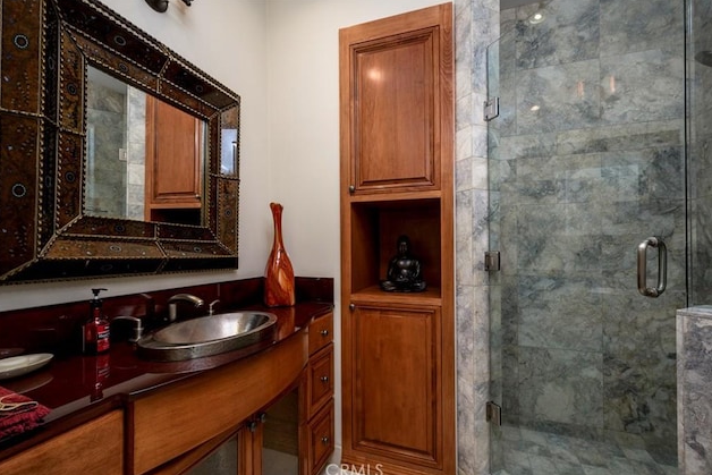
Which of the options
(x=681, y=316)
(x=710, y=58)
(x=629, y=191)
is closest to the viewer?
(x=681, y=316)

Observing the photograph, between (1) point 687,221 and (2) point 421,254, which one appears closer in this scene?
(1) point 687,221

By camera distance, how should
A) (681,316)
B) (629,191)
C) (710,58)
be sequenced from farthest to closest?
1. (629,191)
2. (710,58)
3. (681,316)

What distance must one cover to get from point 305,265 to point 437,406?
3.16 ft

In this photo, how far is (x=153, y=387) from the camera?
0.68m

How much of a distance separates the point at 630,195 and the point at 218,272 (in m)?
2.13

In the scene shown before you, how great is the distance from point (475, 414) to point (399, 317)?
539mm

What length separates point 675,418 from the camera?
140 cm

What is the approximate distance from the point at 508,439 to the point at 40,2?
2.44 meters

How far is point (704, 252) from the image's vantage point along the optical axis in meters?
1.22

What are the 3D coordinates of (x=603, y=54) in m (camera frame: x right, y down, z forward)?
(1.35, -0.99, 1.69)

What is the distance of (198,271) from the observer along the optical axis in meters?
1.38

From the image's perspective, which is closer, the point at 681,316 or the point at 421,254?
the point at 681,316

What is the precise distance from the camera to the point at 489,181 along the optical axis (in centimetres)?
148

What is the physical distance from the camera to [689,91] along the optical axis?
50.4 inches

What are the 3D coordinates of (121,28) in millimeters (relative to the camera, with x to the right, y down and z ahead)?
(-793, -707, 1055)

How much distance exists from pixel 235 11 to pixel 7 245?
57.6 inches

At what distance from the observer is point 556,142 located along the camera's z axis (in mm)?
1797

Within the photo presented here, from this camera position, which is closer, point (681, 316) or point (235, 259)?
point (681, 316)

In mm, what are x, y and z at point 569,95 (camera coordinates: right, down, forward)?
(1202, -796, 1747)

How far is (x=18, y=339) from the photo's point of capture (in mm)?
824

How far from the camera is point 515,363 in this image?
173 cm

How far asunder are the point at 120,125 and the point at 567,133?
2146 millimetres
